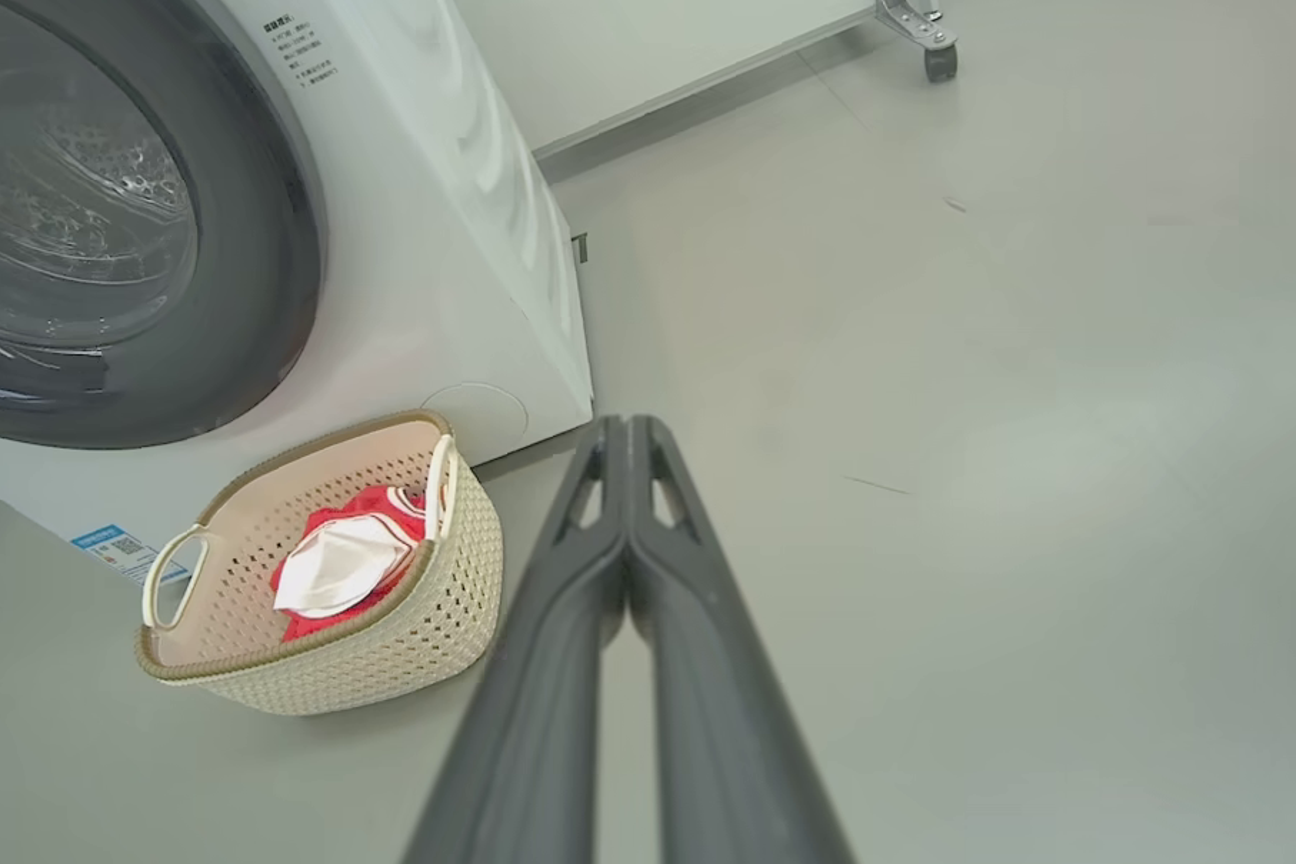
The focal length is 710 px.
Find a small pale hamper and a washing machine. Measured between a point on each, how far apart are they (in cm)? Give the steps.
Small pale hamper: pixel (417, 636), depth ≈ 54.2 cm
Washing machine: pixel (113, 179), depth ≈ 51.5 cm
Gap across the image ≈ 40.9 cm
Depth gap = 54.2 − 51.5 = 2.7 cm
Distance = √(gap across the image² + depth gap²) = √(40.9² + 2.7²) = 41.0 cm
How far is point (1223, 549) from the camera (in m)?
0.45
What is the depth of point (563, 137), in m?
1.12
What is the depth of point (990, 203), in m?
0.76
